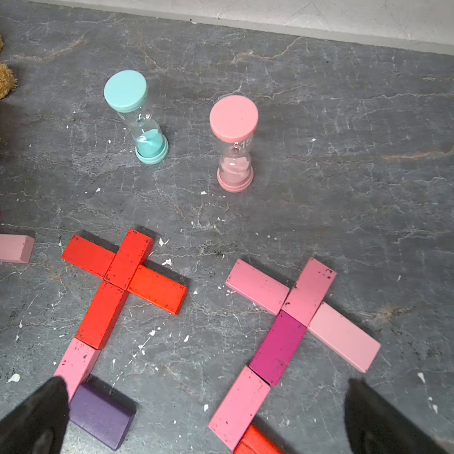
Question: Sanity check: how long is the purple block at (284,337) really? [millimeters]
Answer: Somewhere around 60 millimeters.

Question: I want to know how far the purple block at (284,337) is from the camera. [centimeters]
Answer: The depth is 26.7 centimeters.

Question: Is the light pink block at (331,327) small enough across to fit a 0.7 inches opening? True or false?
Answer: false

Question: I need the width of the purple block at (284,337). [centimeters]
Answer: I'd estimate 3.0 centimeters.

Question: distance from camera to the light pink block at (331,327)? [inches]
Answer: 10.4 inches, roughly.

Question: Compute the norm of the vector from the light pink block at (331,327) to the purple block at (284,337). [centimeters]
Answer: About 4.5 centimeters apart.

